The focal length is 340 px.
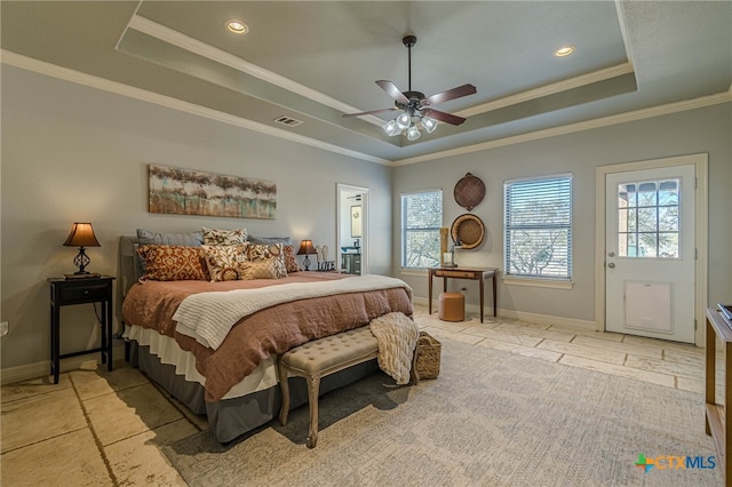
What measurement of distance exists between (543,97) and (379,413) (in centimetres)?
395

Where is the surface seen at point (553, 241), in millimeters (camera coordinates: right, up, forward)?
(2642, 24, 4828)

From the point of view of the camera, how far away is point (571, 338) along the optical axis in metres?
4.06

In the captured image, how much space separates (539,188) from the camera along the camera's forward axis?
4.92m

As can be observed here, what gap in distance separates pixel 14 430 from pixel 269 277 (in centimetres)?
199

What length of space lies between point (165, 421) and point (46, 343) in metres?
1.72

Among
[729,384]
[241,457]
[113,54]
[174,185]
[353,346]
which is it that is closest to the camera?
[729,384]

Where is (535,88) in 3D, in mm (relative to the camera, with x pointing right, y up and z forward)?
(2015, 1839, 4055)

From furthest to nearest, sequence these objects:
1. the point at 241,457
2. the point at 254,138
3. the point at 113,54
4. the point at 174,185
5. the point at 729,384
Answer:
1. the point at 254,138
2. the point at 174,185
3. the point at 113,54
4. the point at 241,457
5. the point at 729,384

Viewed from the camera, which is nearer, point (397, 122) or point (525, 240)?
point (397, 122)

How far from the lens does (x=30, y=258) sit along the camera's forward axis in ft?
9.66

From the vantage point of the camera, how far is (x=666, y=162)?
391 centimetres

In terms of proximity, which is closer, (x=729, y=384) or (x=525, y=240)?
(x=729, y=384)

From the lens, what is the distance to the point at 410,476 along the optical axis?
172 cm

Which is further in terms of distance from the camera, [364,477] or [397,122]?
[397,122]

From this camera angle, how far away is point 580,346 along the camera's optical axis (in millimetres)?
3768

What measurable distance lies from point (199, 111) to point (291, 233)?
6.23ft

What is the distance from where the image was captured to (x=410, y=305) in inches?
129

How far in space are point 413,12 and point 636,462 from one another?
3.32 meters

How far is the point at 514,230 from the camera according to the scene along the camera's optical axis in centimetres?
515

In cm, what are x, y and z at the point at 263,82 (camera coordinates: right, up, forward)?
(-111, 174, 370)

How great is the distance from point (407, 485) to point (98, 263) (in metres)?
3.35

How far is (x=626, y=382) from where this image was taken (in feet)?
9.32
